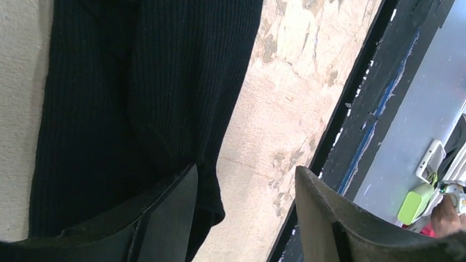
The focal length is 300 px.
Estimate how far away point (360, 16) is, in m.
0.223
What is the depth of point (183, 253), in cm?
11.9
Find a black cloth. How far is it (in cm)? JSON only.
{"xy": [157, 10], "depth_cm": 10.5}
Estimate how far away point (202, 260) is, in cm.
20.6
